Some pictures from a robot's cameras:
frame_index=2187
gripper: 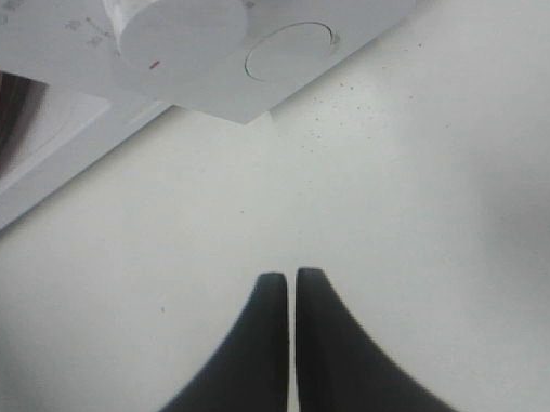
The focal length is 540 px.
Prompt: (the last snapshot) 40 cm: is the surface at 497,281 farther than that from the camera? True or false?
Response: false

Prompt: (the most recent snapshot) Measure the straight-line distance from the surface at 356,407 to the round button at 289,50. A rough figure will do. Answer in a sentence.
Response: I get 14 cm.

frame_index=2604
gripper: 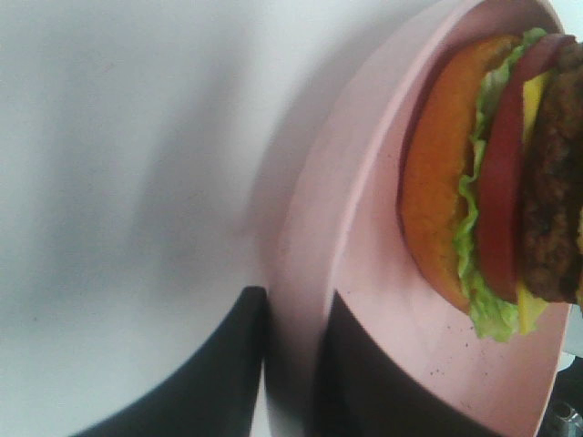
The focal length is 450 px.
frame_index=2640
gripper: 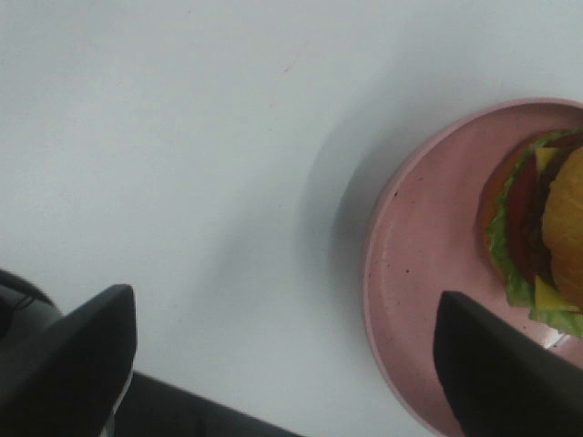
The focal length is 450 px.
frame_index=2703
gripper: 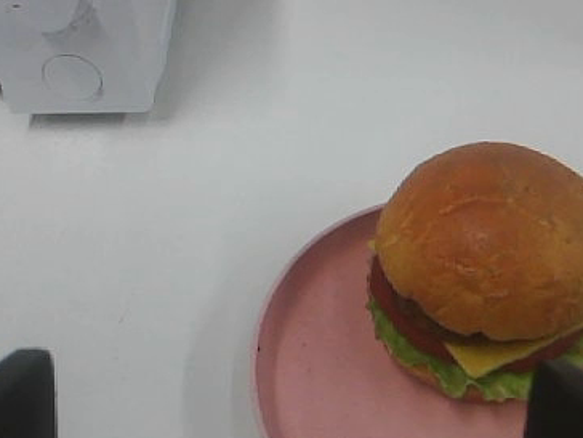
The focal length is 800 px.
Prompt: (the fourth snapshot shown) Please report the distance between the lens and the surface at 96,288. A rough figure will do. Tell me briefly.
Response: Estimated at 43 cm.

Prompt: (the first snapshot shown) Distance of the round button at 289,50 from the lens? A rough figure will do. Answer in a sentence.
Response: The camera is 19 cm from the round button at 289,50.

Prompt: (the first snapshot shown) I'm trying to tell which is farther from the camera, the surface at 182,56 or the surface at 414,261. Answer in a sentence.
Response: That's the surface at 414,261.

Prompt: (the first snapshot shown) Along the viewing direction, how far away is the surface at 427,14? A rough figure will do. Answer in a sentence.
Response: It's roughly 22 cm from the lens.

